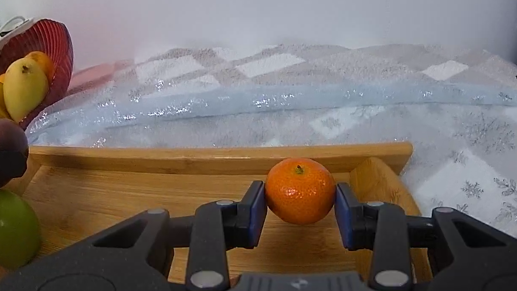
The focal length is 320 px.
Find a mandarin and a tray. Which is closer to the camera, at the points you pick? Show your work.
Mandarin: pixel (300, 186), depth ~ 13.0 cm
Tray: pixel (78, 190), depth ~ 21.3 cm
Comparison: 13.0 < 21.3
Closer to the camera: mandarin
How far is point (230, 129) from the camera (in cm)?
28.9
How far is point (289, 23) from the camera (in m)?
0.50
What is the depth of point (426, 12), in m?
0.47
